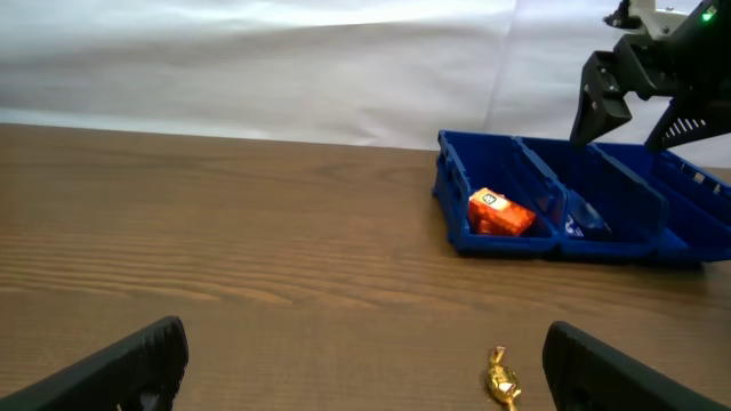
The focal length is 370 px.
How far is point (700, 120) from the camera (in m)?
0.31
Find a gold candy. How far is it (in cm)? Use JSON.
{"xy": [499, 379], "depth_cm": 26.3}
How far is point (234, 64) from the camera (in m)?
0.53
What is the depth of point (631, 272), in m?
0.39
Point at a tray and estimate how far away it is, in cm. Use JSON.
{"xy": [571, 243], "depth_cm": 36.3}
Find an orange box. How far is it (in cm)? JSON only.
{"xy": [499, 212], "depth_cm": 38.3}
